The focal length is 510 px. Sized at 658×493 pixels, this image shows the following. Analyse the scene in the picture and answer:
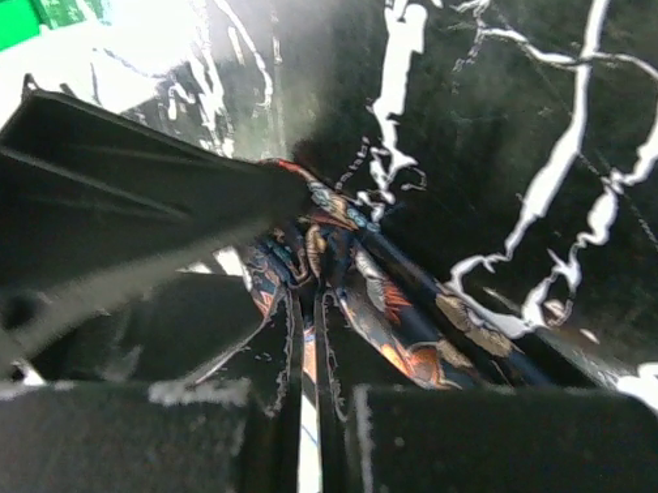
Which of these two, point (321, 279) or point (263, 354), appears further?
point (321, 279)

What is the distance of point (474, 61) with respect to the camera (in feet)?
0.262

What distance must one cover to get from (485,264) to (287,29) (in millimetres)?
71

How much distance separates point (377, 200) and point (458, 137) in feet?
0.124

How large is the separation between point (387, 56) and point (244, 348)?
6.2 cm

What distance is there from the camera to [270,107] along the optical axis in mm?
150

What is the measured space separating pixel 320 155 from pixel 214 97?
6.7 cm

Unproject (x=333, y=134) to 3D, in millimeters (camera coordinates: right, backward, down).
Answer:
(1, -128, -28)

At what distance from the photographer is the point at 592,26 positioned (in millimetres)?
62

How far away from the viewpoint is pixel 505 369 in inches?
4.40

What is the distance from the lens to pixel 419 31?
0.086m

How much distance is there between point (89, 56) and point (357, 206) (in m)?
0.306

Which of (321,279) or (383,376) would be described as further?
(321,279)

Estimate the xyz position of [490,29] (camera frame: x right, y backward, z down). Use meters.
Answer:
(0.024, -0.074, -0.032)

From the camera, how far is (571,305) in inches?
3.59

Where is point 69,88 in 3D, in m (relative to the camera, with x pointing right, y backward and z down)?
(-0.282, -0.540, -0.173)

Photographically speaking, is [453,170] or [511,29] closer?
[511,29]

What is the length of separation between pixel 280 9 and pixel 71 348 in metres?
0.131

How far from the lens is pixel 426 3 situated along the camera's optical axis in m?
0.081

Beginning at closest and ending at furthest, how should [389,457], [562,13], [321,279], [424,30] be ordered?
1. [389,457]
2. [562,13]
3. [424,30]
4. [321,279]

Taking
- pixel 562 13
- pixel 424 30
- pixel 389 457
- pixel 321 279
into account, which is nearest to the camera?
pixel 389 457

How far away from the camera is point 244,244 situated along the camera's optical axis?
0.449 ft

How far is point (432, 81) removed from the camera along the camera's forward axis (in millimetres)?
90
